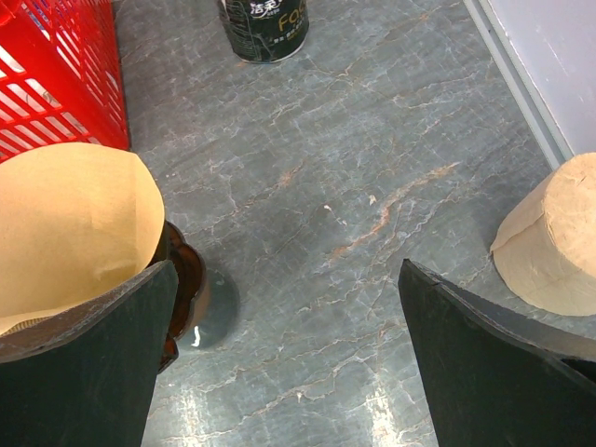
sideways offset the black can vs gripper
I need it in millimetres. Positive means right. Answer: -21
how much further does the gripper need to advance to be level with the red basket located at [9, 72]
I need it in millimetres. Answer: 202
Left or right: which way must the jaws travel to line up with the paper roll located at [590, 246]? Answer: right
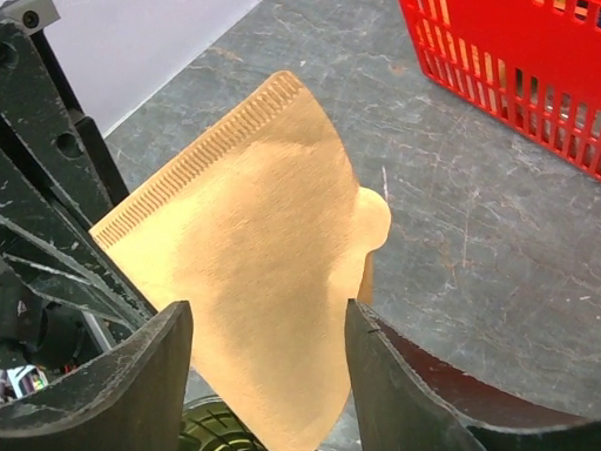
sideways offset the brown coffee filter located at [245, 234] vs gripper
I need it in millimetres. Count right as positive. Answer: -7
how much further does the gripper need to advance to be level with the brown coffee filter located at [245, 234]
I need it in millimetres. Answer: 25
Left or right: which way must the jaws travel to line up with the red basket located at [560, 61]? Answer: right
